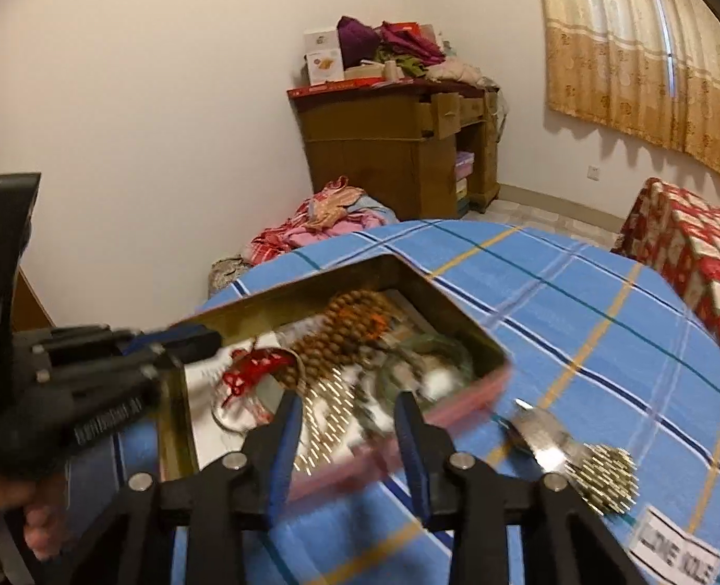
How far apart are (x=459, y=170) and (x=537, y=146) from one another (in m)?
0.774

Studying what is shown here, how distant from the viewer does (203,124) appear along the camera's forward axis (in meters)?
0.932

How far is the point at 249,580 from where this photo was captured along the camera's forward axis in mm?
106

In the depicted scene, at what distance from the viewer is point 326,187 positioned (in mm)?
1246

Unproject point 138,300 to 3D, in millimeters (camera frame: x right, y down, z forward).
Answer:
(-782, 11, 937)

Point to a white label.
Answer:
[677,558]

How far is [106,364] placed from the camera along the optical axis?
4.01 inches

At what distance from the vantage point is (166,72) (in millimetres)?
736

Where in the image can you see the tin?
[458, 389]

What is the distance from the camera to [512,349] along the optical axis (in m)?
0.221

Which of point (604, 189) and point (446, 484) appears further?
point (604, 189)

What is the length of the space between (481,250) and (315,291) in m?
0.190

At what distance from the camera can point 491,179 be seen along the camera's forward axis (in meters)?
1.839

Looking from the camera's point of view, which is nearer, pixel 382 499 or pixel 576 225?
pixel 382 499

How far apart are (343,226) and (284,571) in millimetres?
1130

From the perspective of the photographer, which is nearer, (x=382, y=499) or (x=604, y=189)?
(x=382, y=499)

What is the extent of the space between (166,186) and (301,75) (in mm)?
766

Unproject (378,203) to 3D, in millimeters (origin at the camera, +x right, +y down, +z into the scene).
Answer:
(76, -356, 1247)

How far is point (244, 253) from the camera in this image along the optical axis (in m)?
1.148
